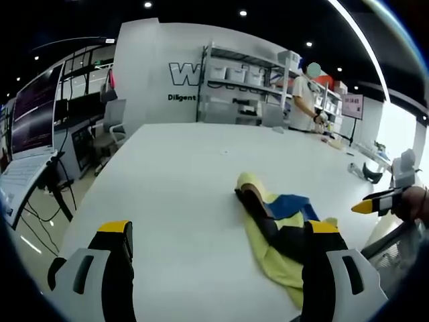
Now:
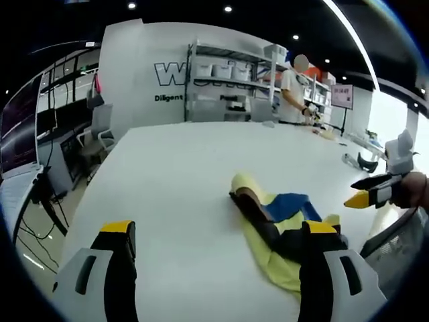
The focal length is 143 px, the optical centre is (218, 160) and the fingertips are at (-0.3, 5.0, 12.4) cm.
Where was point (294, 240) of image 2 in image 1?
[293, 237]
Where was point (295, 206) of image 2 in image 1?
[296, 207]
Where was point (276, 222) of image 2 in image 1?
[276, 219]
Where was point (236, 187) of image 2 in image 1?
[242, 184]
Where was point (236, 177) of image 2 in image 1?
[242, 175]
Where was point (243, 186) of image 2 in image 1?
[248, 182]
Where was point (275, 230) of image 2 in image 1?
[275, 226]
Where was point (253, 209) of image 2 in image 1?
[255, 206]
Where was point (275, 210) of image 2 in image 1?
[276, 209]
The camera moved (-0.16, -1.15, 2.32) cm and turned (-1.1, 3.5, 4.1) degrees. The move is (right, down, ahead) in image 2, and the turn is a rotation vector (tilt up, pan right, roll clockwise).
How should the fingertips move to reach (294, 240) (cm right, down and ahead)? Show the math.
Same point in image 1: (293, 237)
Lens distortion: too large to triangulate
Depth: about 17.8 cm
Right of the camera: about 12.3 cm
Down from the camera: about 12.8 cm
From the fingertips = (right, down, depth) - fingertips = (12.3, 12.8, 17.8) - (-0.3, 5.0, 12.4) = (12.6, 7.8, 5.4) cm
Between the fingers? no
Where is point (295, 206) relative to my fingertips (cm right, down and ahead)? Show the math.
Same point in image 1: (296, 207)
Lens distortion: too large to triangulate
Depth: about 26.8 cm
Right of the camera: about 17.1 cm
Down from the camera: about 10.2 cm
From the fingertips = (right, down, depth) - fingertips = (17.1, 10.2, 26.8) - (-0.3, 5.0, 12.4) = (17.4, 5.2, 14.4) cm
Between the fingers? no
